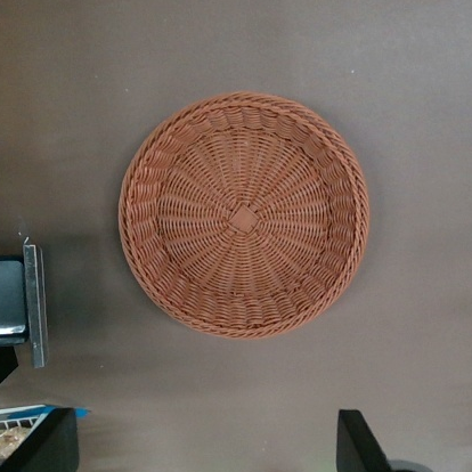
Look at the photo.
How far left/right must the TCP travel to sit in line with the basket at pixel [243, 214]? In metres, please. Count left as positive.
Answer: -0.014
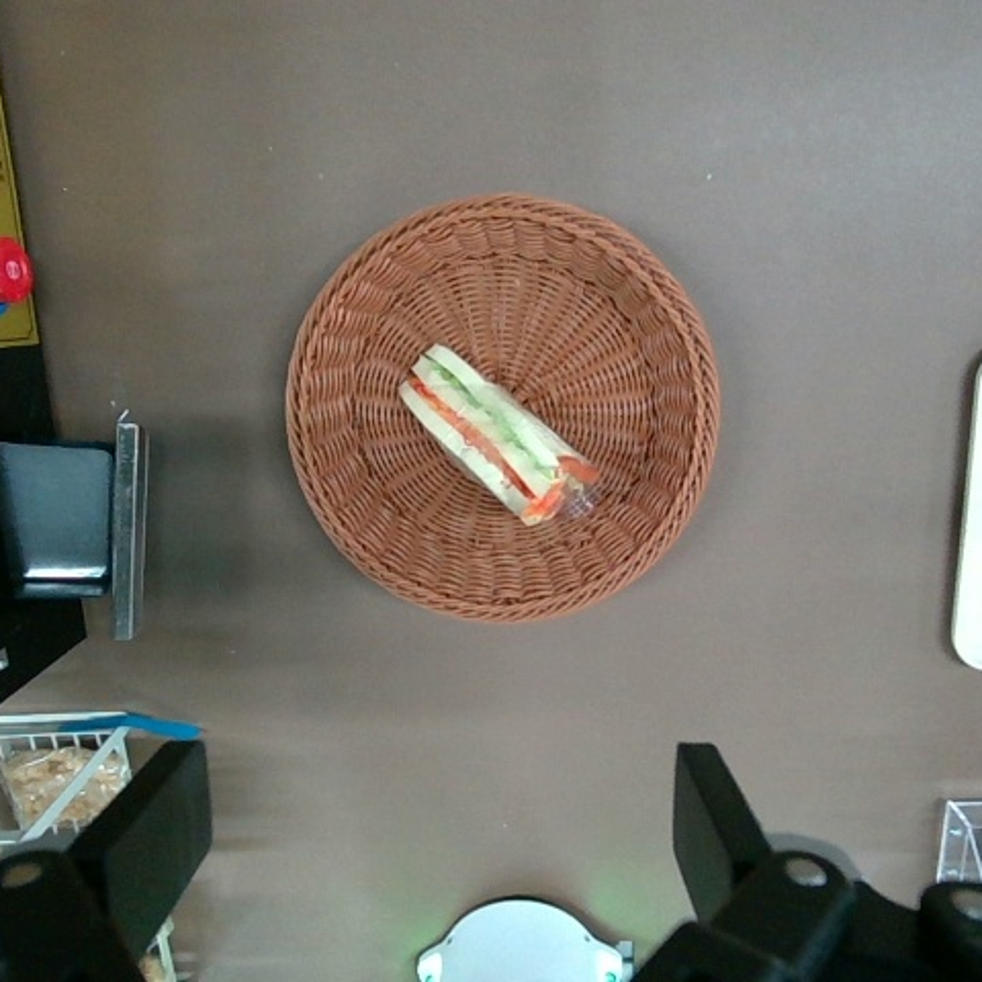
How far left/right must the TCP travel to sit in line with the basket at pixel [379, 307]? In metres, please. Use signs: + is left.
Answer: +0.074
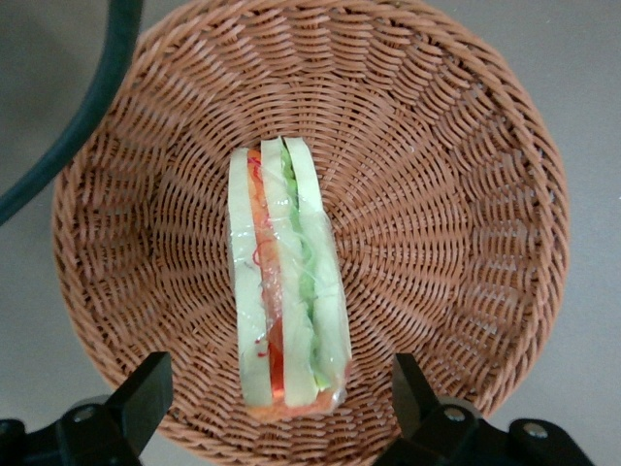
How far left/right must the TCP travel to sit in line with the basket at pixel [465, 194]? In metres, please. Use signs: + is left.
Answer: -0.110
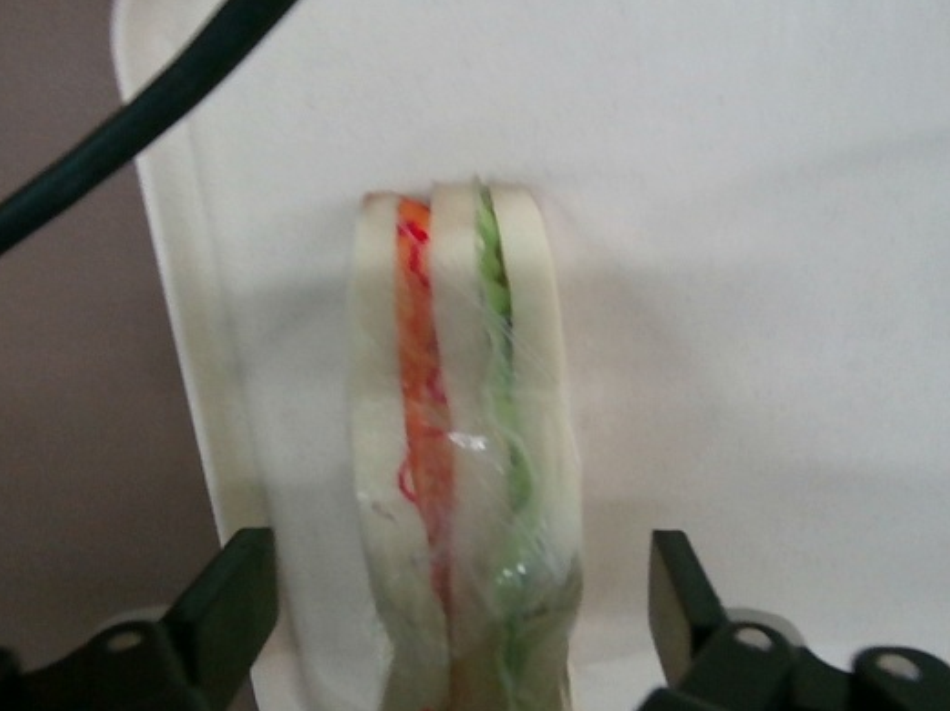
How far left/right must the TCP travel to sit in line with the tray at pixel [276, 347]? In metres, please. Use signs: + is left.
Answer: +0.061
